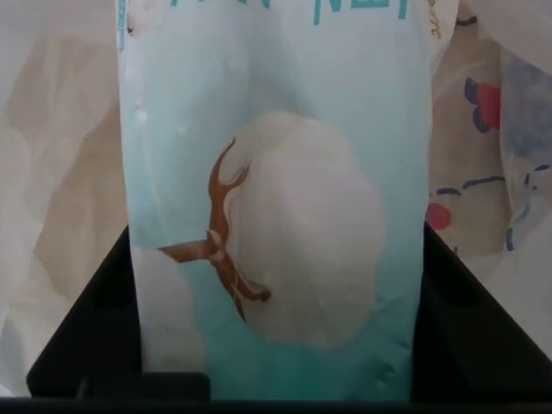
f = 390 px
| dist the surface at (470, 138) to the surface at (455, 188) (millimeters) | 24 |
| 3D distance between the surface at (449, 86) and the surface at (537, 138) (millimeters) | 45 |
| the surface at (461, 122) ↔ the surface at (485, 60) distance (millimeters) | 28 |
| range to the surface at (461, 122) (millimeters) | 185 |
